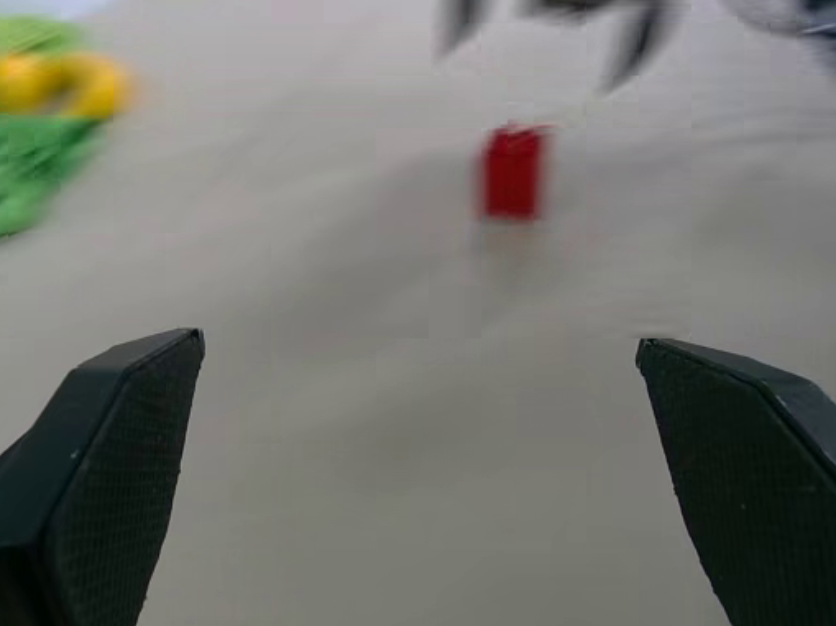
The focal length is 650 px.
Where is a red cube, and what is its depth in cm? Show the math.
Location: (513, 163)
Edge pixels: (508, 217), (517, 129)
Span in the image = sqrt((517 - 508)^2 + (217 - 129)^2) = 88 px
True span: about 4.6 cm
Distance from the camera = focal length * true span / span in the image = 650 * 4.6 / 88 = 34.0 cm
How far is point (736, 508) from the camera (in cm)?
7.5
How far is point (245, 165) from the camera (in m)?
0.445
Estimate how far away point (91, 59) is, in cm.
55.5
